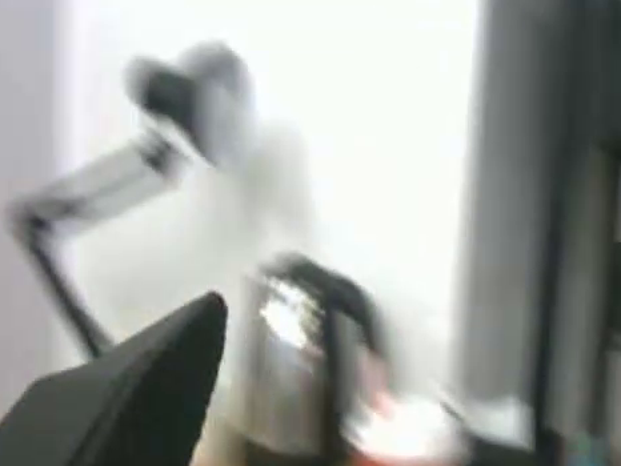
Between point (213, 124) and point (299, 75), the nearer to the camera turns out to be point (213, 124).
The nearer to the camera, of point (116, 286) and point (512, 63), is point (512, 63).
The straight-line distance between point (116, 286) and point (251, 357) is 18.1 inches.
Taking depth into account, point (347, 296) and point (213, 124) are 9.7 inches apart.
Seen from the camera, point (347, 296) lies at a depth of 36.8 inches.
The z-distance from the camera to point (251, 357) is 37.2 inches.
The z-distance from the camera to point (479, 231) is 36.8 inches.
